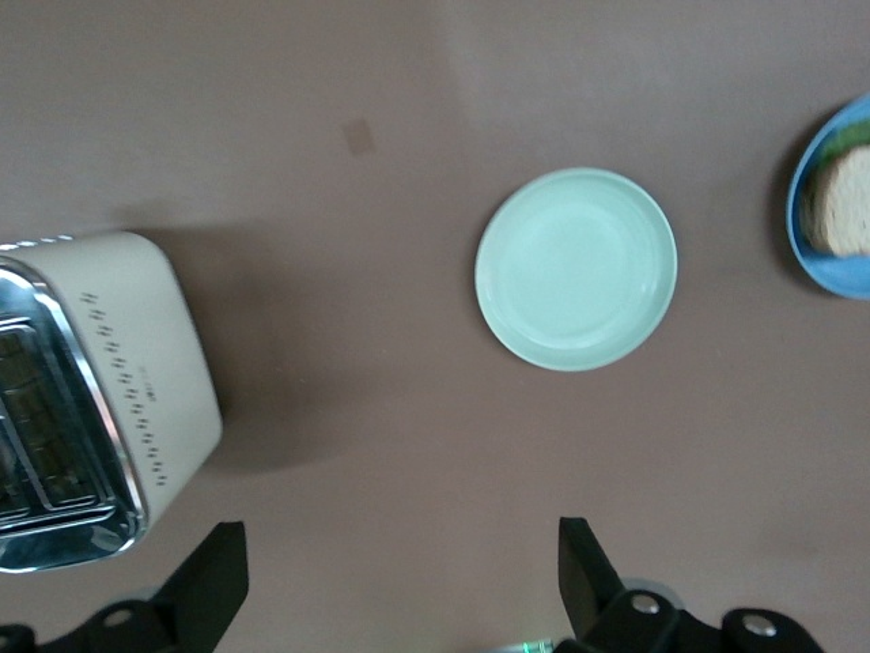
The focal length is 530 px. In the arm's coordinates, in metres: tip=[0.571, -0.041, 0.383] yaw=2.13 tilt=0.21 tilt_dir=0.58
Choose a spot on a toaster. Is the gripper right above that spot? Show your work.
Toaster: at (102, 395)
Going straight down, the gripper lands at: (426, 278)
Offset right in the picture ~ -0.237 m
Offset up in the picture ~ -0.045 m
Picture right, in the arm's axes = (cos(yaw), sin(yaw)) = (cos(2.13), sin(2.13)) = (-0.531, 0.848)
Picture up, in the arm's axes = (-sin(yaw), cos(yaw)) = (-0.848, -0.531)
Move = offset right * picture right + offset up * picture up = -0.237 * (-0.531, 0.848) + (-0.045) * (-0.848, -0.531) = (0.164, -0.177) m
New position = tip + move = (0.571, -0.041) + (0.164, -0.177) = (0.735, -0.218) m
Length of the move = sqrt(0.164**2 + (-0.177)**2) = 0.241 m
Lined up (within 0.02 m)? 0.241 >= 0.02, so no
